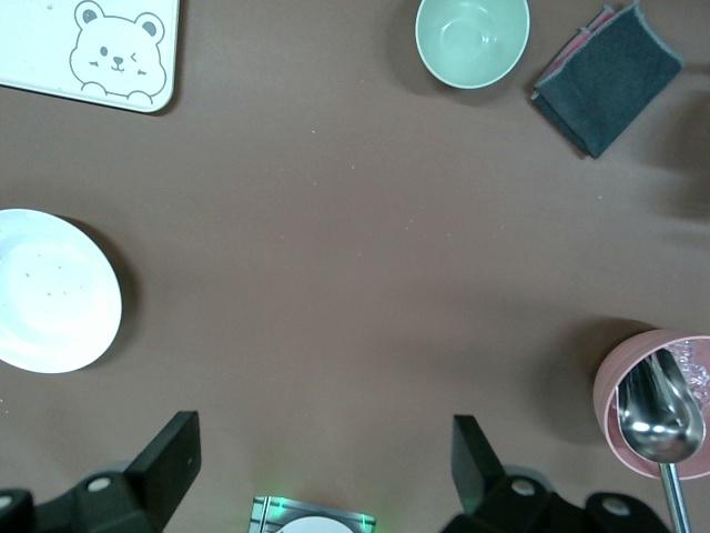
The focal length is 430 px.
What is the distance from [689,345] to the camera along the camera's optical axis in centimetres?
56.3

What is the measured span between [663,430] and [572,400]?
0.111 meters

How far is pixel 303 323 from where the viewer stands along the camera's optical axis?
598mm

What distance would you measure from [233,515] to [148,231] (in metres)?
0.468

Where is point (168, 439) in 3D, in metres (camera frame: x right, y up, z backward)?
(-0.057, -0.051, -0.128)

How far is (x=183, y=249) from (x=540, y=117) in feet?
1.601

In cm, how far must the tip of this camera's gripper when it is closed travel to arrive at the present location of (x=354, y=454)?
53.6

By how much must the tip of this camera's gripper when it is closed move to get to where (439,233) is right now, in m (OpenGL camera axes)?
(0.118, 0.105, -0.399)

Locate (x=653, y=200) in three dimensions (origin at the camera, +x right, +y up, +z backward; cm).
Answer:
(38.0, 8.7, -54.6)

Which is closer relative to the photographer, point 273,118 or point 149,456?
point 149,456

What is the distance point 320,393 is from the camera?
625 mm

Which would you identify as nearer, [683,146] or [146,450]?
[146,450]

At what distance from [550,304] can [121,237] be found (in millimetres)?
587

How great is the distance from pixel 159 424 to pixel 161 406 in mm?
31

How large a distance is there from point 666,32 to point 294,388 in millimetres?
650

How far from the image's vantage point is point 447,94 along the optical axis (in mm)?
519

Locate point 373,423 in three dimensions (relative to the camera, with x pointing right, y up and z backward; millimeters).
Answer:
(23, -230, -636)

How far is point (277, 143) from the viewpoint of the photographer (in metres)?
0.537

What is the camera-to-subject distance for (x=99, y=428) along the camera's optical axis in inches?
25.47

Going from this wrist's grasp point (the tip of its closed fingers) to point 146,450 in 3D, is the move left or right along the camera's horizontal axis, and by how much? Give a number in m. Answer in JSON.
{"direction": "left", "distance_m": 0.050}

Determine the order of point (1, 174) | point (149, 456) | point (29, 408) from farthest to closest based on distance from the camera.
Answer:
1. point (29, 408)
2. point (1, 174)
3. point (149, 456)

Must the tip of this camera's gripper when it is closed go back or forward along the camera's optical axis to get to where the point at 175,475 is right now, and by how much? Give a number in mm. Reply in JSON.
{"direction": "back", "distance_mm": 34}

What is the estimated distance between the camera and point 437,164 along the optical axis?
540 mm

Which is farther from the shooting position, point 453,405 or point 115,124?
point 453,405

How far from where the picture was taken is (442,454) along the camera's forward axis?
2.124ft

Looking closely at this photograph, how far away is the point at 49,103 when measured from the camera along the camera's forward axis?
529 mm

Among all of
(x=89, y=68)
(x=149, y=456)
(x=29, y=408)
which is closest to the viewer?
(x=149, y=456)
